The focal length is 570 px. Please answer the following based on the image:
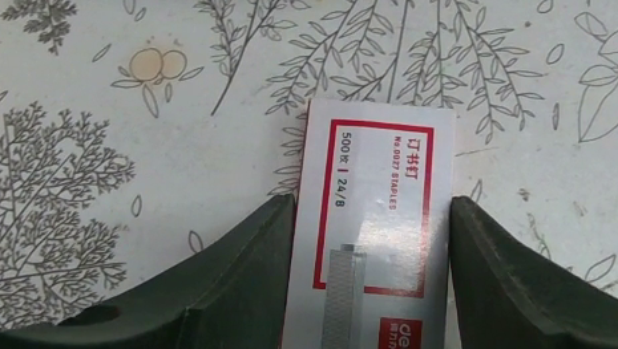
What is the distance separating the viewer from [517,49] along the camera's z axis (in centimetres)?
15.7

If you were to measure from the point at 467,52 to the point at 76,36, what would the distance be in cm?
11.4

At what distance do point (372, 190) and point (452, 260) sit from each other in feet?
0.086

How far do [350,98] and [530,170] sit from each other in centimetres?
5.4

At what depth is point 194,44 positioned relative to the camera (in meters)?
0.169

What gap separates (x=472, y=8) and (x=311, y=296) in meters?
0.094

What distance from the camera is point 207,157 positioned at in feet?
0.532

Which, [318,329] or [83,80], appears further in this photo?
[83,80]

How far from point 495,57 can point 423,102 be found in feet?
0.083

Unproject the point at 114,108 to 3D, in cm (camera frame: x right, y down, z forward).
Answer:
(-5.4, -1.9, 16.8)

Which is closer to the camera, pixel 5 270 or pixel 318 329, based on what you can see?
pixel 318 329

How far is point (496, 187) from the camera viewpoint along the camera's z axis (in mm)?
151

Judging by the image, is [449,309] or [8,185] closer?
[449,309]

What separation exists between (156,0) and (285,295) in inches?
3.82

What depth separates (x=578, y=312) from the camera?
2.82 inches

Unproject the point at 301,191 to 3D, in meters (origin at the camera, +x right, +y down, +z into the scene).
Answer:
(-0.001, 0.004, 0.147)

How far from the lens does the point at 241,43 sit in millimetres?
168

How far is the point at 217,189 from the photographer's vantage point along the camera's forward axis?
0.160 metres

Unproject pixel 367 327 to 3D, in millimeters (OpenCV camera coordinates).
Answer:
(14, 36, 138)

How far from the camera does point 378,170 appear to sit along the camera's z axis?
0.146m

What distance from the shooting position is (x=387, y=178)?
14.5 cm
